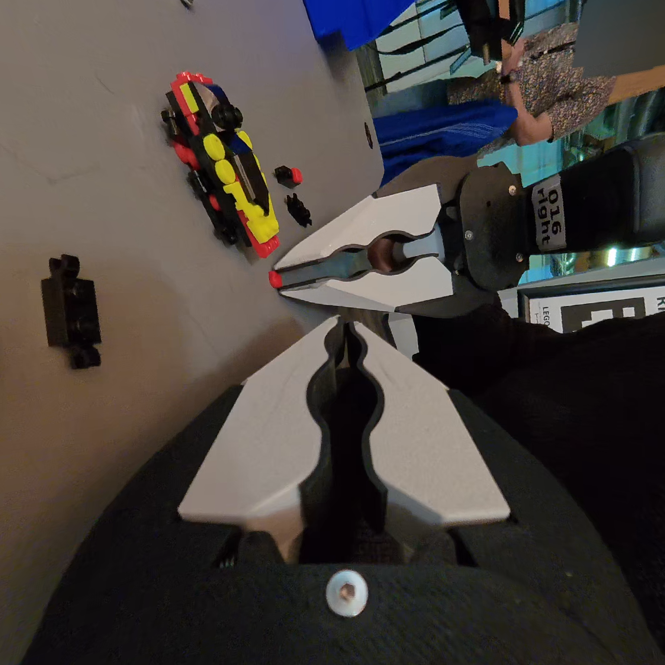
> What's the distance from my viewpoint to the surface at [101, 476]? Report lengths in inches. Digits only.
3.5
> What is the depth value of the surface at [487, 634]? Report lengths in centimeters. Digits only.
4.2
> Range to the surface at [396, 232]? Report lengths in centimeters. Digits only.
19.5
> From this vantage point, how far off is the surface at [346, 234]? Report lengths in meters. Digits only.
0.186
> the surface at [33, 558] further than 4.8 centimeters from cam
yes
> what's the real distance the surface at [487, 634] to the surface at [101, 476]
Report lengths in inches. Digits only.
3.6
